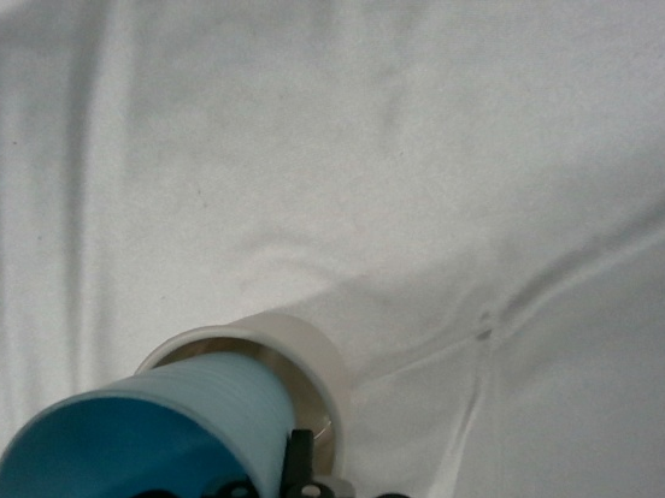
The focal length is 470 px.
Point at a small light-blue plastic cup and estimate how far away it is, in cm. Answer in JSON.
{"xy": [72, 448], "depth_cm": 16.4}
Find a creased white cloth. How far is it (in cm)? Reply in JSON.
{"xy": [452, 183], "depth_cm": 24.7}
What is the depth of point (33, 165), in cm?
28.3
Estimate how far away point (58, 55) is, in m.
0.275
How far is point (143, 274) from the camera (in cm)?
27.7
